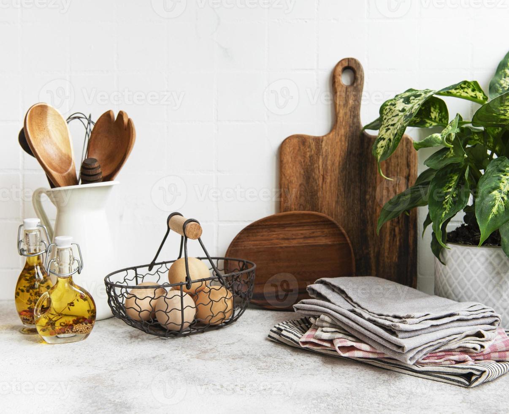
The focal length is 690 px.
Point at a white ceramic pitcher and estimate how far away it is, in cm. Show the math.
Location: (84, 232)
Opposite edges: (69, 186), (110, 315)
Size in the image = √((110 − 69)² + (315 − 186)²) = 135 px
True size ≈ 17.9 cm
Distance from the camera = focal length × true size ÷ size in the image = 690 × 17.9 ÷ 135 = 91.5 cm
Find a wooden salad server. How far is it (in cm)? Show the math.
Location: (111, 142)
Opposite edges: (105, 181), (120, 111)
Size in the image = √((120 − 105)² + (181 − 111)²) = 72 px
True size ≈ 9.8 cm
Distance from the camera = focal length × true size ÷ size in the image = 690 × 9.8 ÷ 72 = 93.9 cm
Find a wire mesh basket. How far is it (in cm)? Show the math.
Location: (182, 289)
Opposite edges: (108, 299), (254, 278)
Size in the image = √((254 − 108)² + (299 − 278)²) = 148 px
True size ≈ 18.6 cm
Distance from the camera = focal length × true size ÷ size in the image = 690 × 18.6 ÷ 148 = 86.7 cm
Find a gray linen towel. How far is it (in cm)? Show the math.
Location: (382, 335)
Opposite edges: (293, 308), (492, 328)
Size in the image = √((492 − 293)² + (328 − 308)²) = 200 px
True size ≈ 22.1 cm
Distance from the camera = focal length × true size ÷ size in the image = 690 × 22.1 ÷ 200 = 76.2 cm
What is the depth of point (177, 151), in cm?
101.4
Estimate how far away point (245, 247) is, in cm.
99.2
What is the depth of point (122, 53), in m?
1.004
